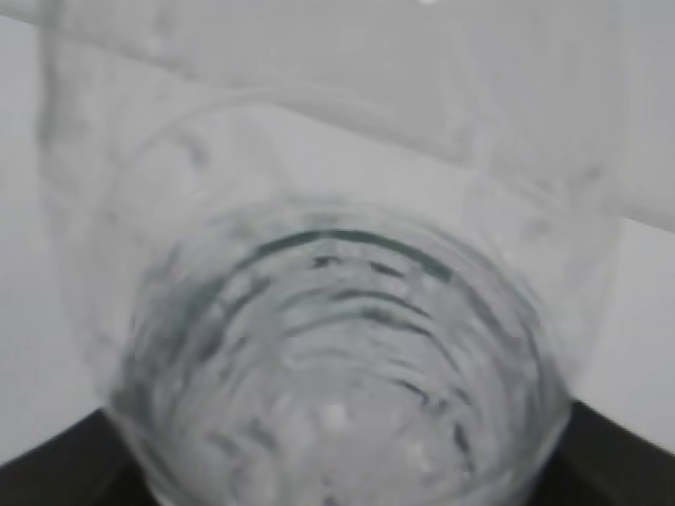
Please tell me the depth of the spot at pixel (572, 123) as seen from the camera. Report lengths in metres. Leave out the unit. 0.40
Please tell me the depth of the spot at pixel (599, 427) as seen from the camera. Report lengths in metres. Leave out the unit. 0.08
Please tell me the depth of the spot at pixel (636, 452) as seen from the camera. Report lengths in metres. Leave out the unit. 0.07
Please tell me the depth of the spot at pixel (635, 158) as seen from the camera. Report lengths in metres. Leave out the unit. 0.40
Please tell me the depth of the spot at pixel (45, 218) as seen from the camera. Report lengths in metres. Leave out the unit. 0.35
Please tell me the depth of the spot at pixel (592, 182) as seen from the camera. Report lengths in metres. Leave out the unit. 0.42
